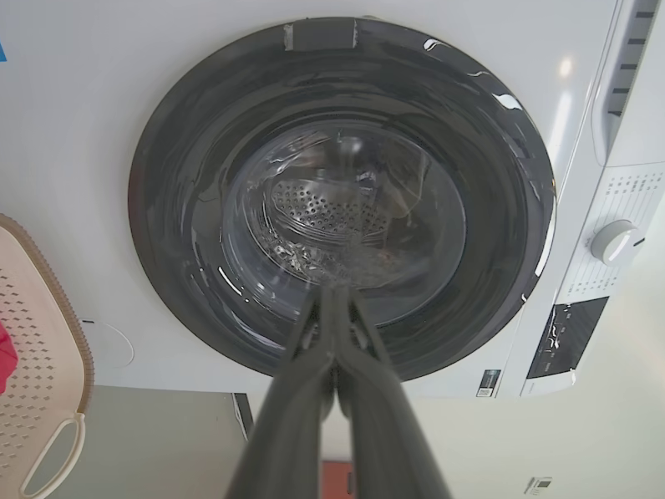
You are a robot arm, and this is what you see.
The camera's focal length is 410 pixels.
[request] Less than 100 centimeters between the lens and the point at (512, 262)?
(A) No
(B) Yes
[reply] B
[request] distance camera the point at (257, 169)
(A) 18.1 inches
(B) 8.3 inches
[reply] A
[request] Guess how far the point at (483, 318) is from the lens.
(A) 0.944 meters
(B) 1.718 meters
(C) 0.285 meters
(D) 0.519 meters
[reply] D
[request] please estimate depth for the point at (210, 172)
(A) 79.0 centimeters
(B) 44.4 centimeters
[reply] B
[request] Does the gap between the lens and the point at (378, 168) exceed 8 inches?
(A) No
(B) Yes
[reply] B
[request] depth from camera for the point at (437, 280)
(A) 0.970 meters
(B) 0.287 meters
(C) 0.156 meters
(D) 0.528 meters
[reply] D
